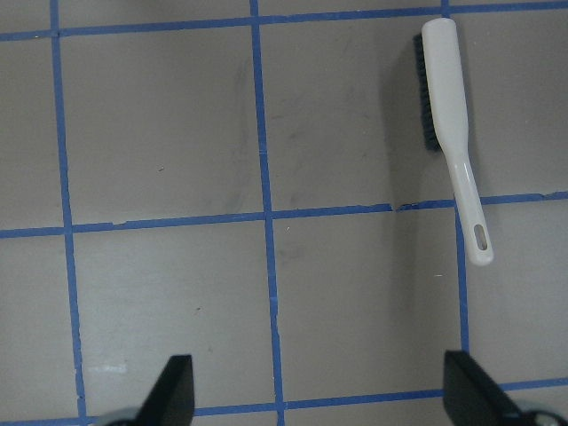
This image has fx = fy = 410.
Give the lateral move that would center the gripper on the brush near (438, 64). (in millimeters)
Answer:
Right 157 mm.
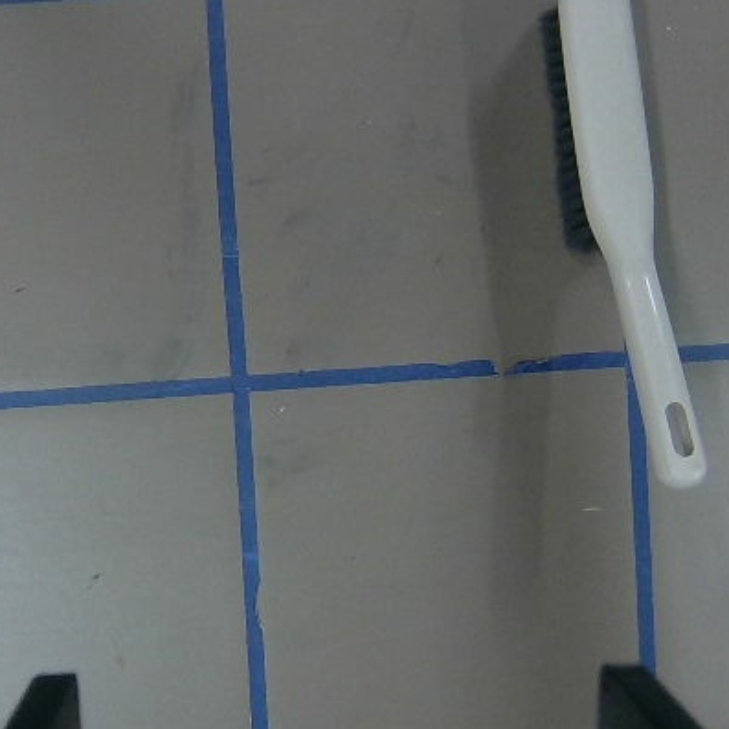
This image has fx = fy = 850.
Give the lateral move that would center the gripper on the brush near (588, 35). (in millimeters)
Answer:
Right 158 mm.
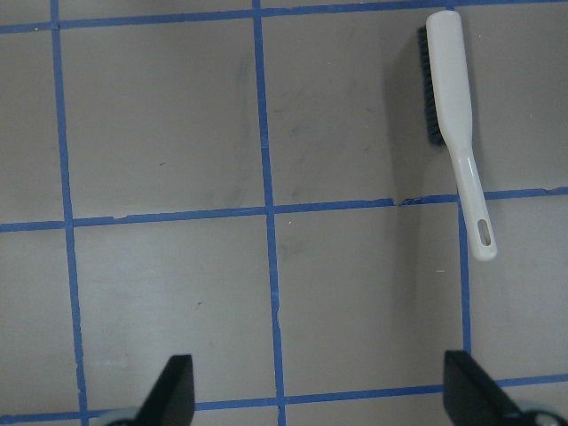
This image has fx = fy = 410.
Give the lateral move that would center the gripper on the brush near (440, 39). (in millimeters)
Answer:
Right 157 mm.
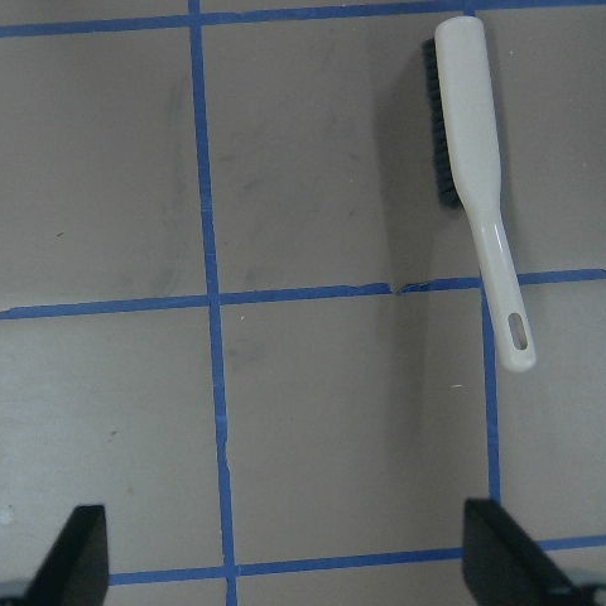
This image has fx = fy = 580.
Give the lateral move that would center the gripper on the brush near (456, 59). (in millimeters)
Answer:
Right 156 mm.
